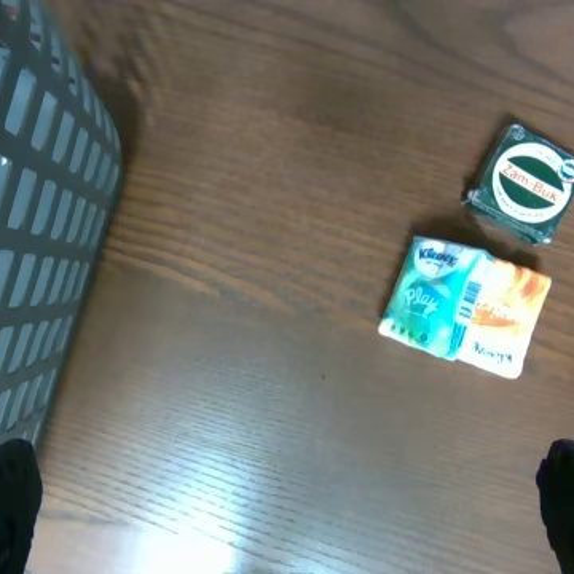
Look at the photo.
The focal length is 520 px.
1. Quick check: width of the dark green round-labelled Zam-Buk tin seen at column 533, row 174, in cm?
6.4
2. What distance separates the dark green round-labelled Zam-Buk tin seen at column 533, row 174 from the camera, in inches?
14.1
